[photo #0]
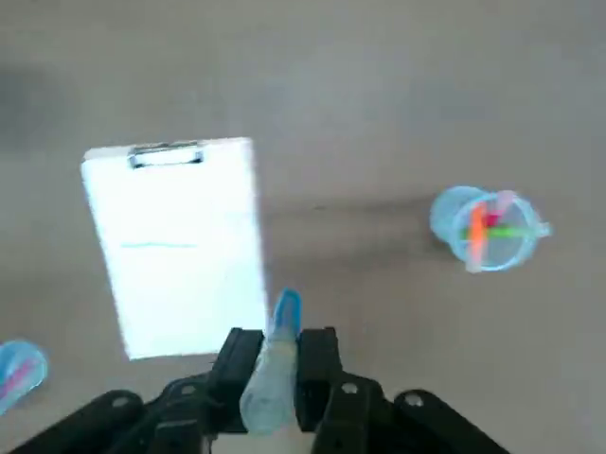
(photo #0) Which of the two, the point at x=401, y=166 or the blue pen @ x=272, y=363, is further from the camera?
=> the point at x=401, y=166
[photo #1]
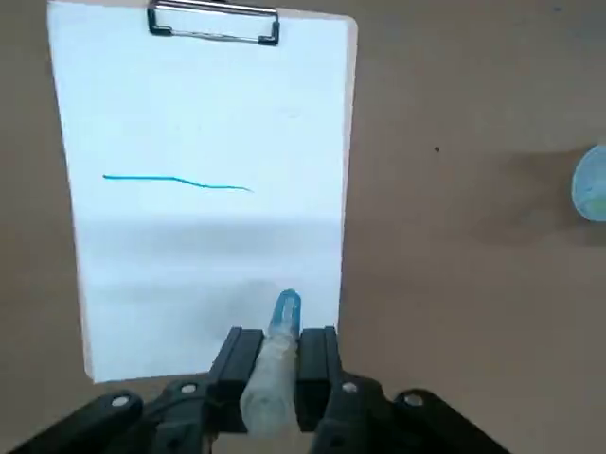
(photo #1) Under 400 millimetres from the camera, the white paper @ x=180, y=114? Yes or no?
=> yes
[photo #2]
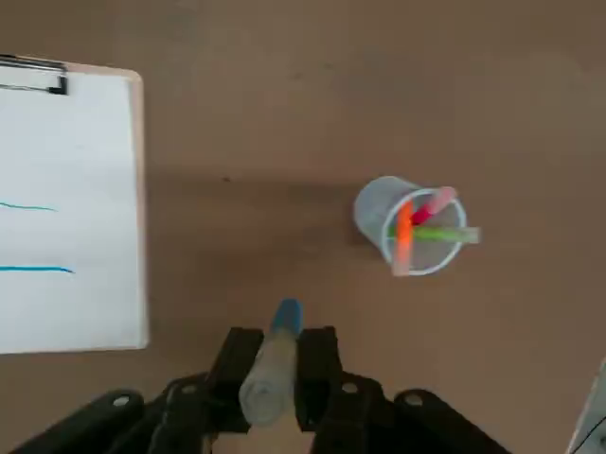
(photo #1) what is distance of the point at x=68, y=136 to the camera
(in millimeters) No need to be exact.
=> 272 millimetres
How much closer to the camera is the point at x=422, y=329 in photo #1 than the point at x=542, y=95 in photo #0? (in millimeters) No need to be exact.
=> 86 millimetres
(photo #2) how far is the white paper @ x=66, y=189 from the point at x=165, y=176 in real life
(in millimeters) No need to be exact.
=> 96 millimetres
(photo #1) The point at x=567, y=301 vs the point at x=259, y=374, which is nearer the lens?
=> the point at x=259, y=374
